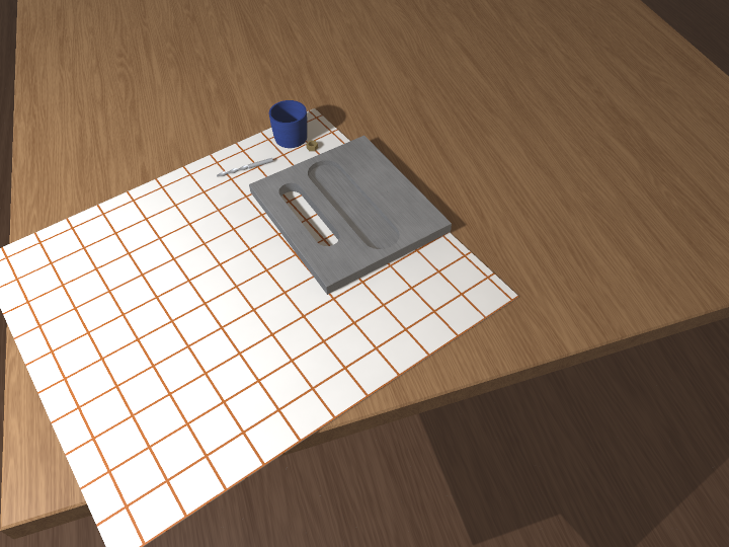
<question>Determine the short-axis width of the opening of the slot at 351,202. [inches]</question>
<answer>1.6</answer>
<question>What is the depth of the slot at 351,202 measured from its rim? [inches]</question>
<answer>0.3</answer>
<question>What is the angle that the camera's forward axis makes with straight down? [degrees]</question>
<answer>38</answer>
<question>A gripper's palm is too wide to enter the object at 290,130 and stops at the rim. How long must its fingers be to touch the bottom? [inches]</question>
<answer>1.4</answer>
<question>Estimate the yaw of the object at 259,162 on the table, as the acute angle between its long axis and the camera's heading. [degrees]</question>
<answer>67</answer>
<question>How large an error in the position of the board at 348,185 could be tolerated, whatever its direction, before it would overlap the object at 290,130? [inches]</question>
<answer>1.5</answer>
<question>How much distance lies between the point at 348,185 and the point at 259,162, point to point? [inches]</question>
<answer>4.6</answer>
